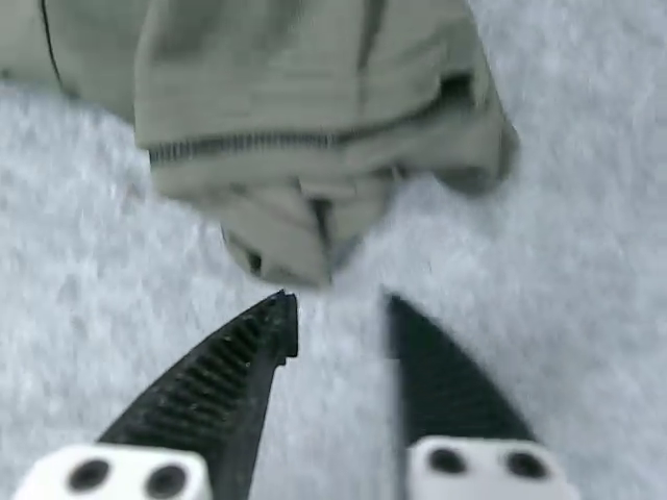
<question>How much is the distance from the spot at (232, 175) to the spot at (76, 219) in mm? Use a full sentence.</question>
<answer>Between the spot at (232, 175) and the spot at (76, 219), the distance is 73 mm.</answer>
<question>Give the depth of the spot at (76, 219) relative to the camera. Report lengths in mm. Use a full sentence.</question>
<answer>The depth at the spot at (76, 219) is 203 mm.</answer>
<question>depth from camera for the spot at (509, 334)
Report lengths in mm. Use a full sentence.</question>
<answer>The z-distance from the camera to the spot at (509, 334) is 230 mm.</answer>
